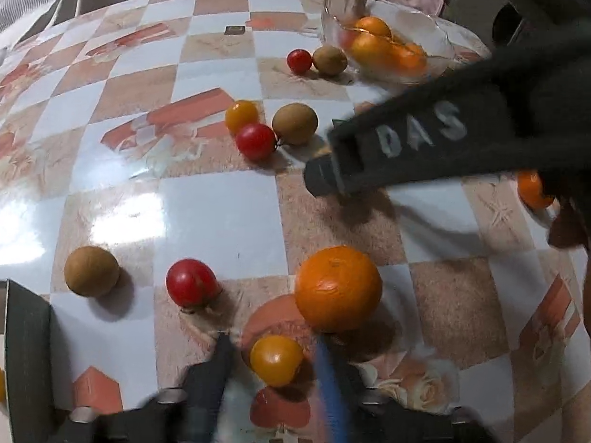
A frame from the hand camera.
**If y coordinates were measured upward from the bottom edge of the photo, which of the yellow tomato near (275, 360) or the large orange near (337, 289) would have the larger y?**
the large orange

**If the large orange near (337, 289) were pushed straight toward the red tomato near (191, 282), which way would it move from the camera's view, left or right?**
left

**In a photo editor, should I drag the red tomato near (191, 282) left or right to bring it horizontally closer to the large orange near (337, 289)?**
right

